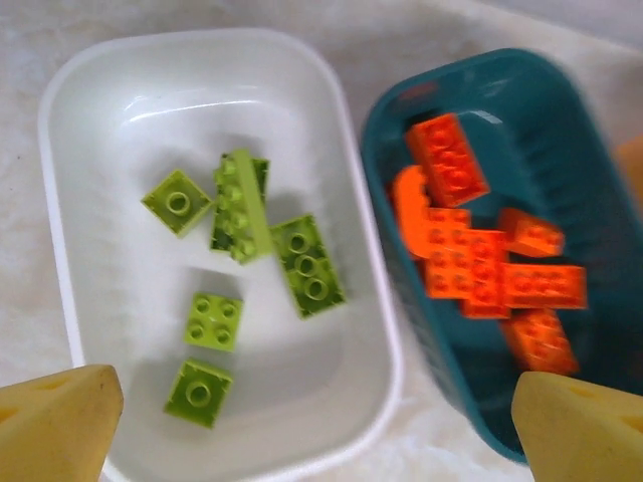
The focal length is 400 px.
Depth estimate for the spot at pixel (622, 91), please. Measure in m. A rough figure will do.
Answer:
0.35 m
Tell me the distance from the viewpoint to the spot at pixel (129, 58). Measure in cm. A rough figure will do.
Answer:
22 cm
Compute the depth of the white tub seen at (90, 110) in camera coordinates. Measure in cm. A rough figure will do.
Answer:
22 cm
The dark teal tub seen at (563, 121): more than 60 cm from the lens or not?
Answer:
no
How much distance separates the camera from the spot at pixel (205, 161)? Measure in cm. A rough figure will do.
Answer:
27 cm
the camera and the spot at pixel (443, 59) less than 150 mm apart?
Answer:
no
